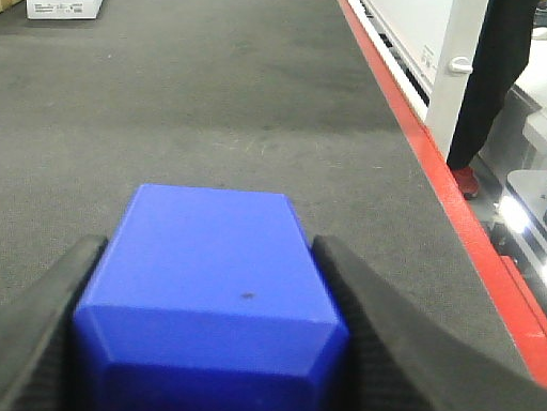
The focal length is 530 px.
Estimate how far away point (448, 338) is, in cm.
8.2
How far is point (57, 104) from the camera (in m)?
0.765
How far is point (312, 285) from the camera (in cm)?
9.5
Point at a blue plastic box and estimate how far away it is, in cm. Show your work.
Position in the image: (206, 315)
Endpoints: (80, 300), (332, 300)
Apparent span = 332 - 80 = 252 px
Actual span ≈ 4.3 cm
Distance from the camera = focal length · actual span / apparent span = 530 · 4.3 / 252 = 9.0 cm
